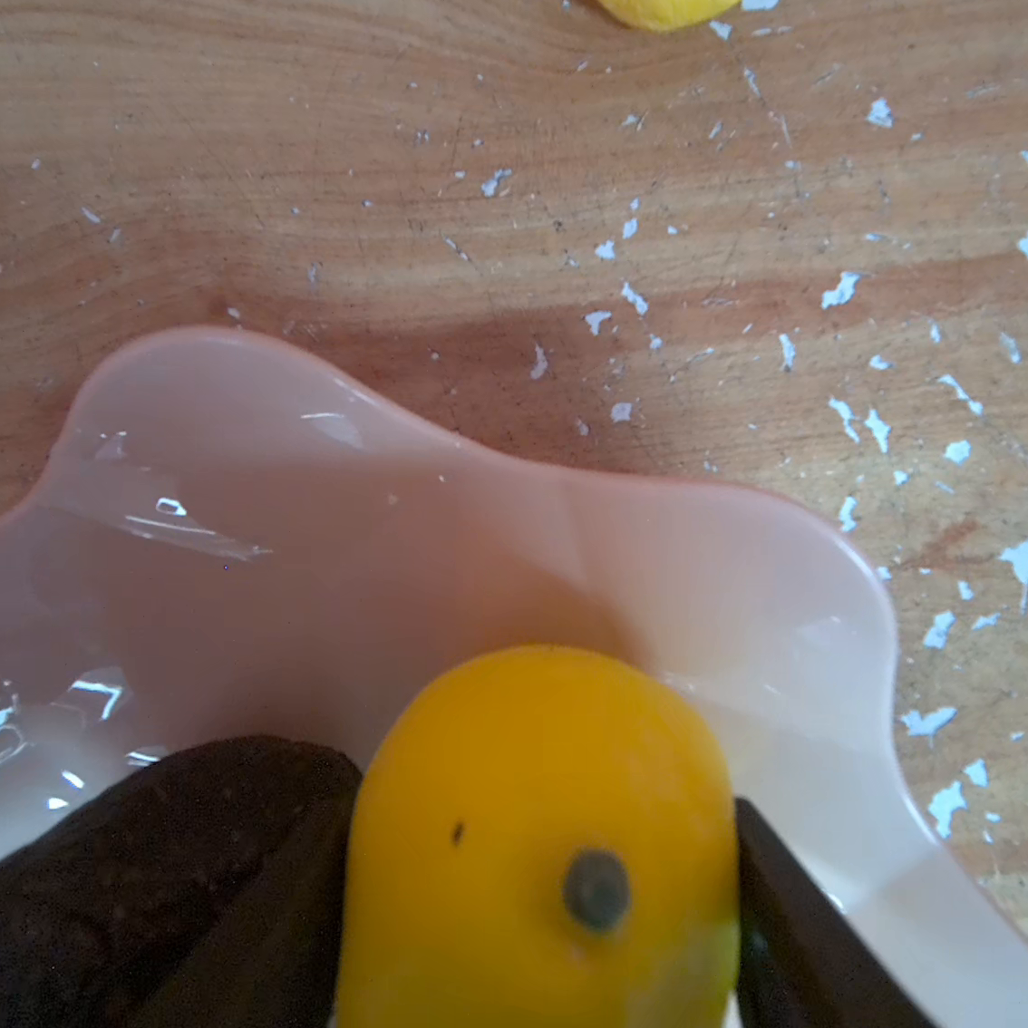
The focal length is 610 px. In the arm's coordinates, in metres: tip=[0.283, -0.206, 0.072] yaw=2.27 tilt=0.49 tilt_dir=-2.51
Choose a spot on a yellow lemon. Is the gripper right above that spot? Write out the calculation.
Yellow lemon: pixel (537, 837)
Spot straight below the gripper: (523, 836)
Offset right in the image: about 0.001 m
Offset up in the image: about 0.012 m
Image right, in the arm's axes = (cos(yaw), sin(yaw)) = (cos(2.27), sin(2.27)) = (-0.644, 0.765)
Image up, in the arm's axes = (-sin(yaw), cos(yaw)) = (-0.765, -0.644)
Move = offset right * image right + offset up * image up = 0.001 * (-0.644, 0.765) + 0.012 * (-0.765, -0.644) = (-0.010, -0.007) m
New position = tip + move = (0.283, -0.206) + (-0.010, -0.007) = (0.273, -0.213) m
Distance to move = sqrt((-0.010)^2 + (-0.007)^2) = 0.012 m
Lined up (within 0.02 m)? 0.012 < 0.02, so yes
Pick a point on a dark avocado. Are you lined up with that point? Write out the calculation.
Dark avocado: pixel (117, 863)
Spot straight below the gripper: (523, 836)
Offset right in the image: about -0.058 m
Offset up in the image: about -0.001 m
Image right, in the arm's axes = (cos(yaw), sin(yaw)) = (cos(2.27), sin(2.27)) = (-0.644, 0.765)
Image up, in the arm's axes = (-sin(yaw), cos(yaw)) = (-0.765, -0.644)
Move = offset right * image right + offset up * image up = -0.058 * (-0.644, 0.765) + (-0.001) * (-0.765, -0.644) = (0.038, -0.044) m
New position = tip + move = (0.283, -0.206) + (0.038, -0.044) = (0.321, -0.250) m
Distance to move = sqrt(0.038^2 + (-0.044)^2) = 0.058 m
Lined up (within 0.02 m)? 0.058 >= 0.02, so no
